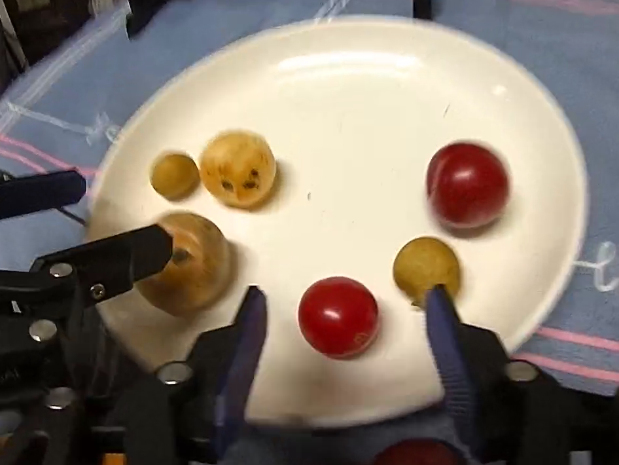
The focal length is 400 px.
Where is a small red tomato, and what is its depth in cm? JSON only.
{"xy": [337, 308], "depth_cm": 13.9}
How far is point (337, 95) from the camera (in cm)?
25.5
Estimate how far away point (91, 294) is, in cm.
10.0
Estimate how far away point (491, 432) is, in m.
0.062
